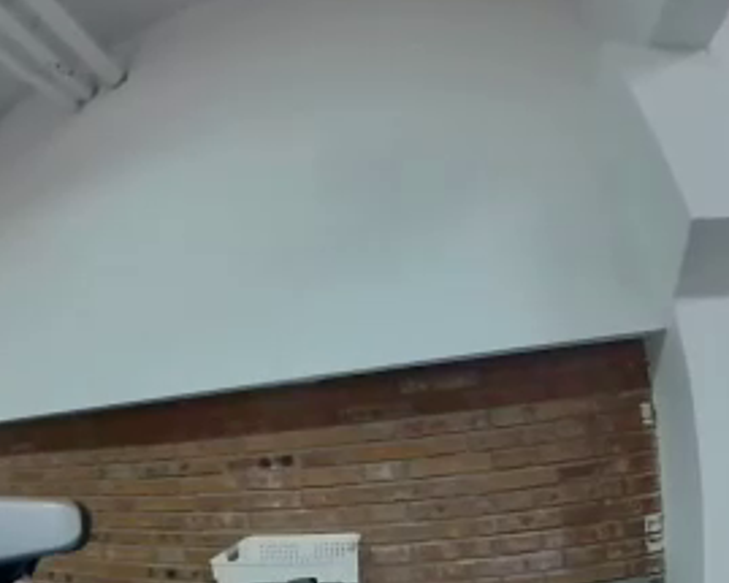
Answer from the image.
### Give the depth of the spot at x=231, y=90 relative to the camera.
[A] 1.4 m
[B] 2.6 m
A

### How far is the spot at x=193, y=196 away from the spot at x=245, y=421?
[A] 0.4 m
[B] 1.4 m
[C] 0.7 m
C

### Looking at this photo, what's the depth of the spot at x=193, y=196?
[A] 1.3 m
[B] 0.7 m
A

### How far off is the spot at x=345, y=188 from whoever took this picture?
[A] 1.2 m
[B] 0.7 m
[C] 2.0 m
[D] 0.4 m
A

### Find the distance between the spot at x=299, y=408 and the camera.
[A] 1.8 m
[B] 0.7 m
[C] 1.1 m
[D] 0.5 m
C

